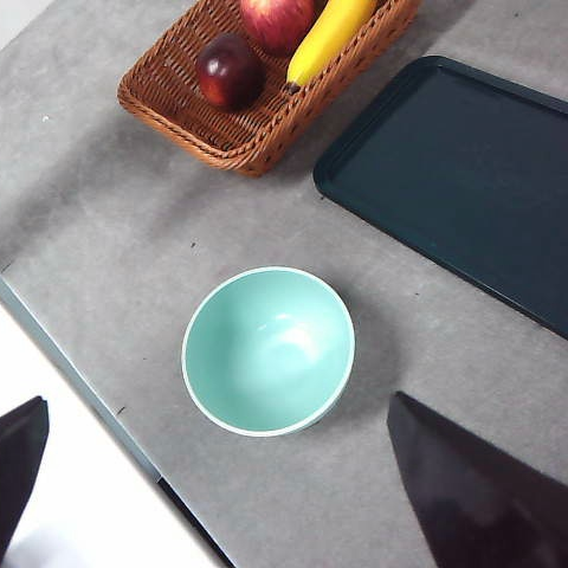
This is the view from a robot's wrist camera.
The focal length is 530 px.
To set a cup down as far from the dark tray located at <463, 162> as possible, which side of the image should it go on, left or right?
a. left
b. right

a. left

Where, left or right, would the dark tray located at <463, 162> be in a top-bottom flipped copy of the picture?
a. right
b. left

a. right

